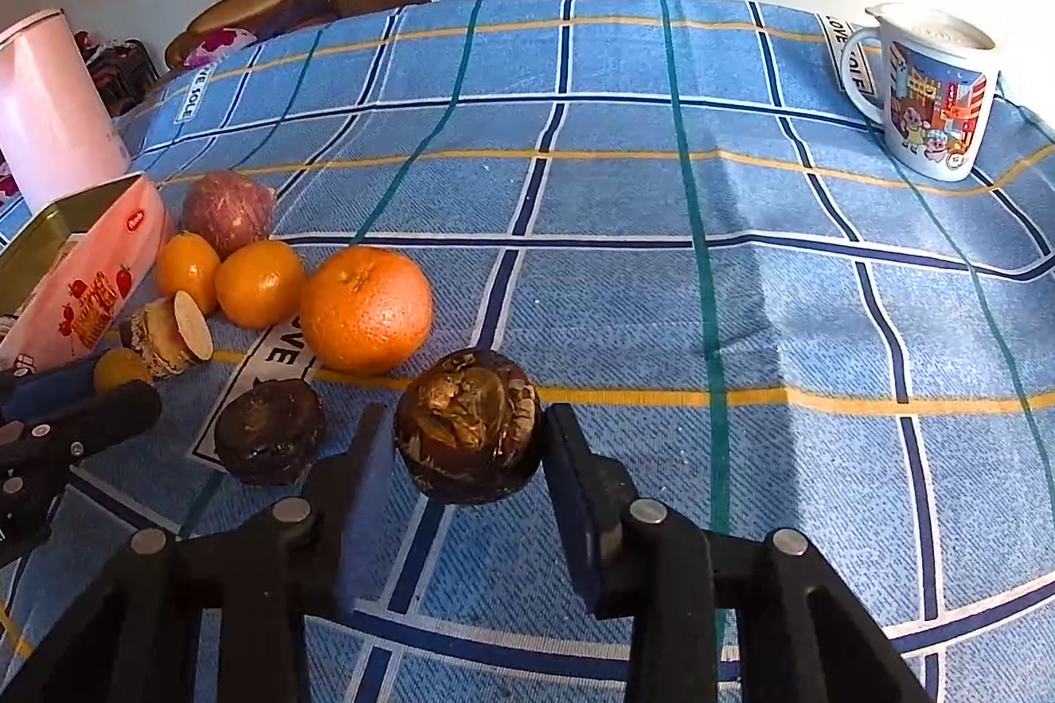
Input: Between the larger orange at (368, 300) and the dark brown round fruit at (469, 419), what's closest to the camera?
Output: the dark brown round fruit
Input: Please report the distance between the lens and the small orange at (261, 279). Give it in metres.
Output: 0.184 m
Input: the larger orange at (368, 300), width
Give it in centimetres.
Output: 4.4 cm
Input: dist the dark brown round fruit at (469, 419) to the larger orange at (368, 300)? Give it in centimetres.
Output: 6.1 cm
